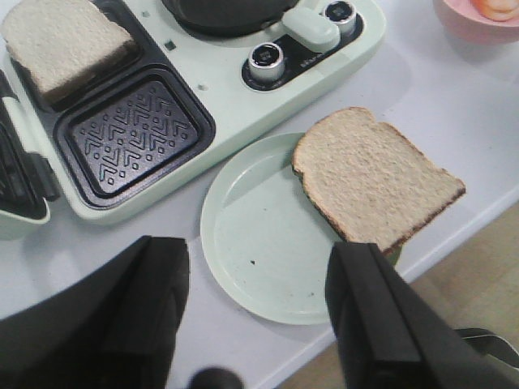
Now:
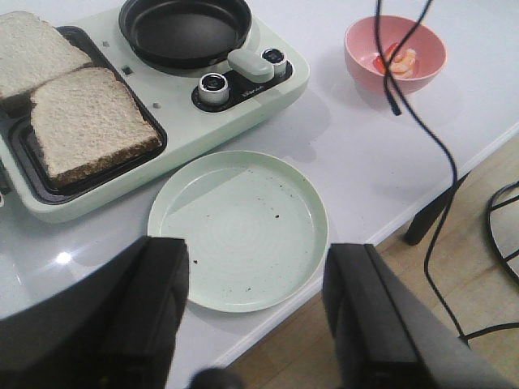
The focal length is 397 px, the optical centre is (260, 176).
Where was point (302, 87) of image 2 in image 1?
[375, 47]
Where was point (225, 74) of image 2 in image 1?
[280, 40]
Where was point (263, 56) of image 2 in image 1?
[327, 12]
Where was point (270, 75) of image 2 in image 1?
[334, 42]
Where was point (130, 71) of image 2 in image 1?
[174, 46]
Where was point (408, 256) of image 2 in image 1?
hidden
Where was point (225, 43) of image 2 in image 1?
[278, 1]
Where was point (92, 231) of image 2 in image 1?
[147, 227]
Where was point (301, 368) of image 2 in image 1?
hidden
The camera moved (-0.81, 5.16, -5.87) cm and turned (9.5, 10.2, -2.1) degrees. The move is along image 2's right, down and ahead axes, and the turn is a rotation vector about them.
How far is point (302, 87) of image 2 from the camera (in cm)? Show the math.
In image 1: (375, 47)
Lens distortion: small
Corrected for the turn = (375, 47) rotated by (-9.5, -10.2, 2.1) degrees = (302, 123)
Disparity in y = 123 - 87 = 36 px
Pixels from centre = 123 - 176 = -53 px
Depth = (focal length * move down - pixels from centre * move ahead) / disparity = (397 * 5.16 - (-53) * (-5.87)) / 36 = (2048.52 - 311.11) / 36 = 1737.41 / 36 = 48.3 cm
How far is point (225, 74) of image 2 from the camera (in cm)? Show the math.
In image 1: (280, 40)
Lens distortion: small
Corrected for the turn = (280, 40) rotated by (-9.5, -10.2, 2.1) degrees = (213, 109)
Disparity in y = 109 - 74 = 35 px
Pixels from centre = 109 - 176 = -67 px
Depth = (focal length * move down - pixels from centre * move ahead) / disparity = (397 * 5.16 - (-67) * (-5.87)) / 35 = (2048.52 - 393.29) / 35 = 1655.23 / 35 = 47.3 cm
